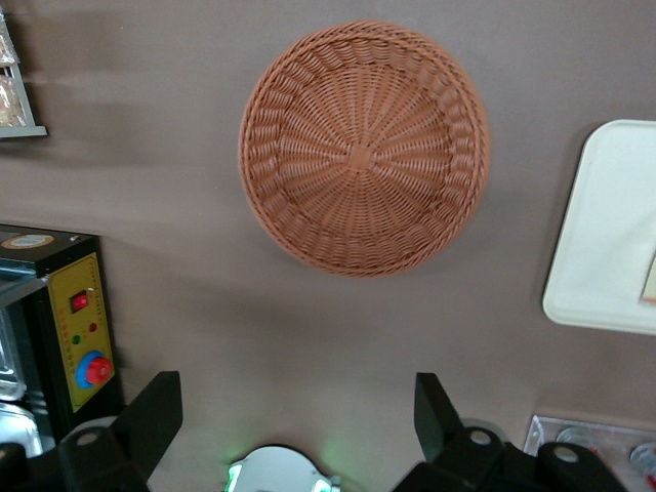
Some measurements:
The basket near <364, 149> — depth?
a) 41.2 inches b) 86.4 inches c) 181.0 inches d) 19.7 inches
d
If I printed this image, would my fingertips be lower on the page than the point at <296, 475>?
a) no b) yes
a
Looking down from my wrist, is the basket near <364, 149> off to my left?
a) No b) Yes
a
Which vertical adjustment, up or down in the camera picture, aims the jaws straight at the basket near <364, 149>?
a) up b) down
a
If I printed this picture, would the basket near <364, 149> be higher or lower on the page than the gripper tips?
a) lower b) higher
b
